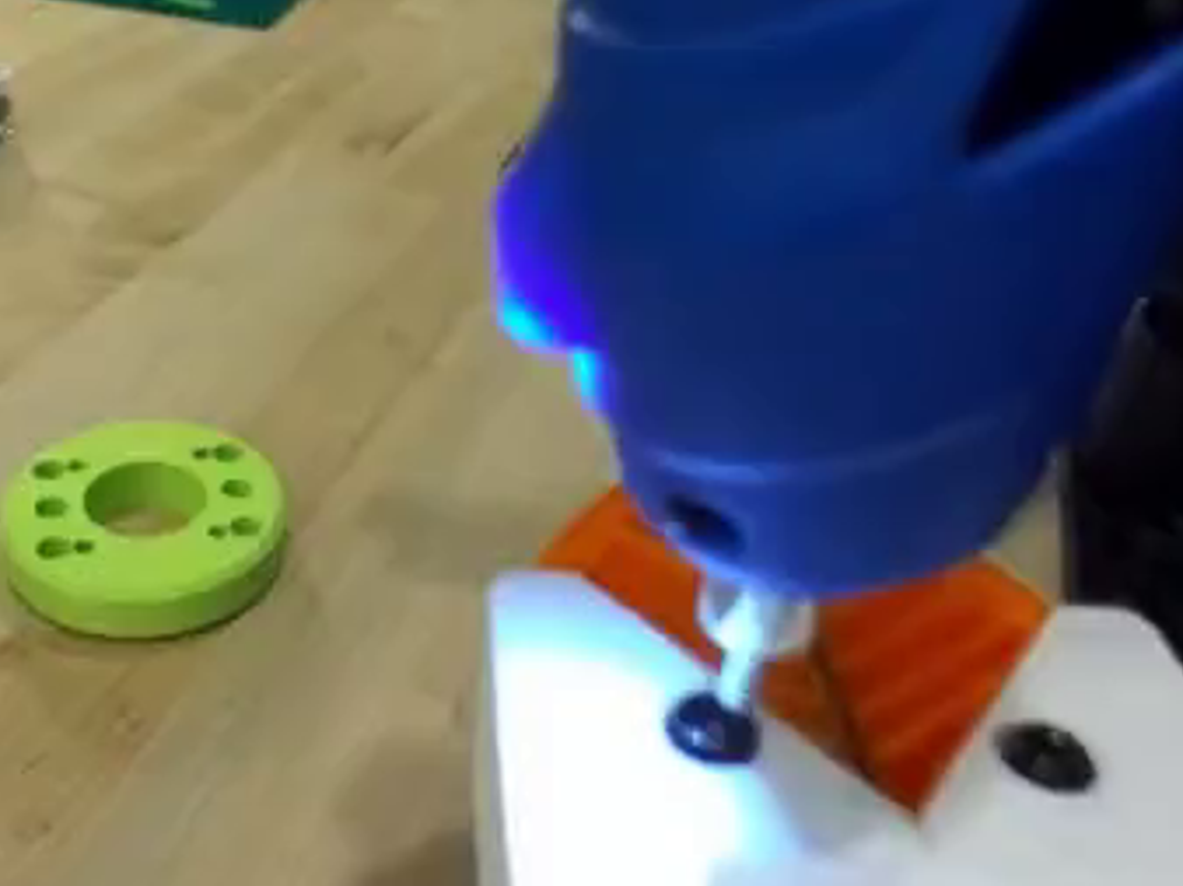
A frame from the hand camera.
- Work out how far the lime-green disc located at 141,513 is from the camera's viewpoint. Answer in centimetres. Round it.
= 42
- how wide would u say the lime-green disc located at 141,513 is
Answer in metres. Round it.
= 0.09
